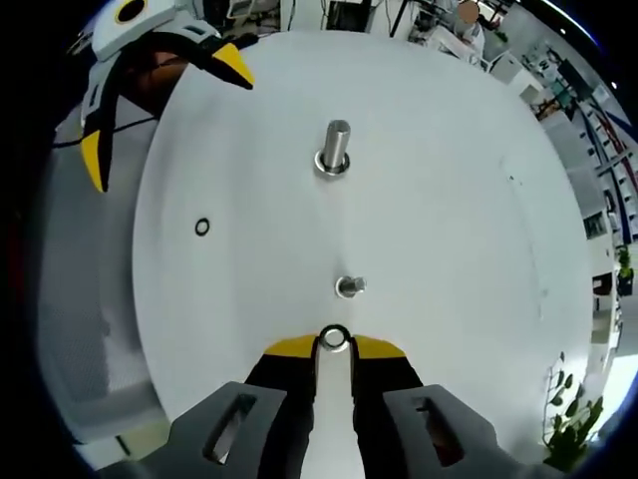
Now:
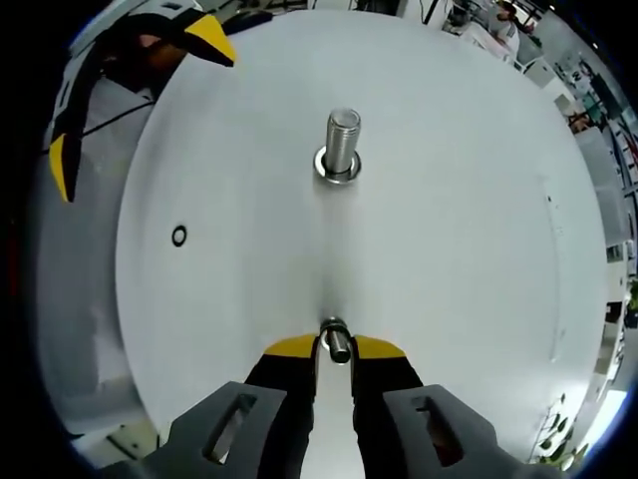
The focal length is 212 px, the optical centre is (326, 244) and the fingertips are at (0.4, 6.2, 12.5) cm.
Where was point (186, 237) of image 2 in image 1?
[209, 228]
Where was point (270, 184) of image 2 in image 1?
[278, 180]
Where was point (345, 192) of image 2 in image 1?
[338, 183]
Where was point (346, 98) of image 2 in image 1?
[333, 109]
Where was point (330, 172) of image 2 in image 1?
[327, 167]
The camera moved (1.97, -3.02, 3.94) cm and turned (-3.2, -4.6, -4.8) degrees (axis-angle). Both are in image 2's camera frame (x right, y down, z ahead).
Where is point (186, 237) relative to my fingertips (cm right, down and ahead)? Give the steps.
Same point in image 1: (209, 228)
Lens distortion: too large to triangulate
Depth by eye ≈ 15.3 cm
Right of the camera ≈ -12.1 cm
Down from the camera ≈ -0.6 cm
Offset = (right, down, depth) - fingertips = (-12.1, -0.6, 15.3) - (0.4, 6.2, 12.5) = (-12.5, -6.8, 2.8) cm
Would closing now pinch that exact spot? no
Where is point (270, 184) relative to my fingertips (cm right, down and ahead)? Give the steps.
Same point in image 1: (278, 180)
Lens distortion: small
With the camera's turn undone = (278, 180) rotated by (3.2, 4.6, 4.8) degrees = (301, 165)
Parallax in x = 301 - 270 = 31 px
Pixels from centre = 301 - 326 = -25 px
Depth = (focal length · move right - pixels from centre · move ahead) / parallax = (212 · 1.97 - (-25) · 3.94) / 31 = (417.64 - (-98.5)) / 31 = 516.14 / 31 = 16.6 cm
Right of the camera ≈ -4.6 cm
Down from the camera ≈ -5.0 cm
Offset = (right, down, depth) - fingertips = (-4.6, -5.0, 16.6) - (0.4, 6.2, 12.5) = (-5.0, -11.2, 4.1) cm
Would closing now pinch that exact spot? no
